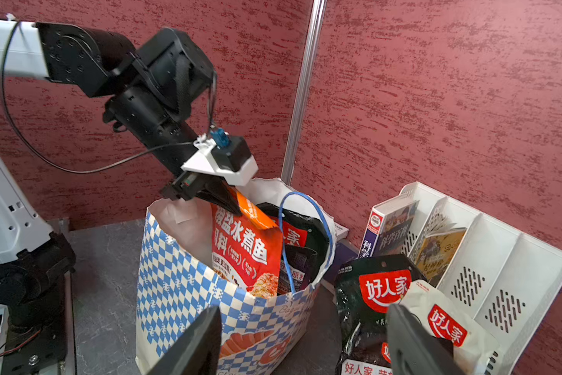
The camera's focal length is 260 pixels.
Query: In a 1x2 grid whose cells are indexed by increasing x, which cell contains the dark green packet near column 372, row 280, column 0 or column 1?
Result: Column 1.
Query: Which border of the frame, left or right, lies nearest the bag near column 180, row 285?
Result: Left.
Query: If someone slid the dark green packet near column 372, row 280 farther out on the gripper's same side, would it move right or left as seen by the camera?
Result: Right.
